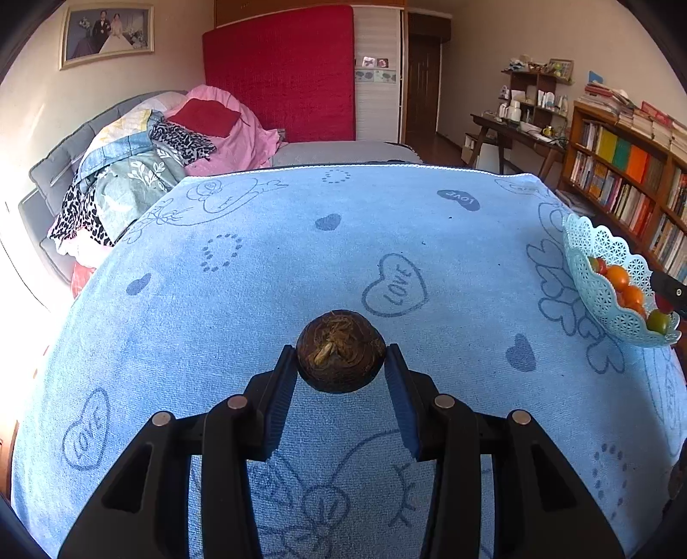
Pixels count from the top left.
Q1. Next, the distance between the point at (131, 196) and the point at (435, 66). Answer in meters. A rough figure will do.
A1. I'd say 5.56 meters.

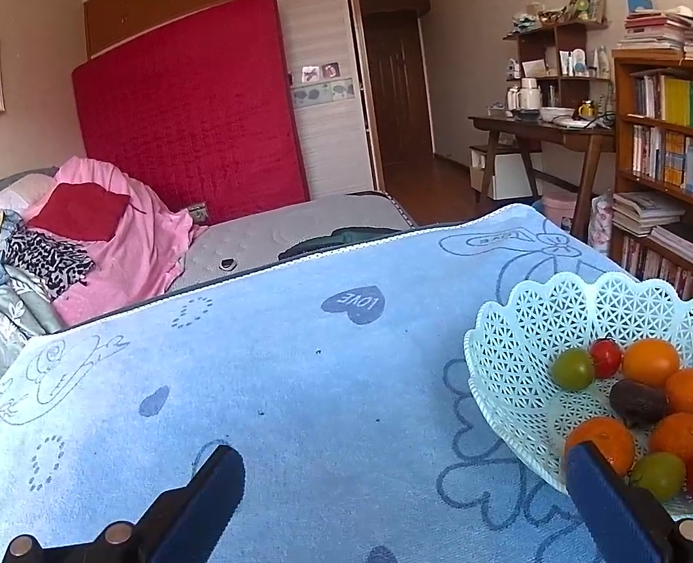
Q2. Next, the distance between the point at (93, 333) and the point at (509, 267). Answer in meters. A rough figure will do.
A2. I'd say 0.52 meters.

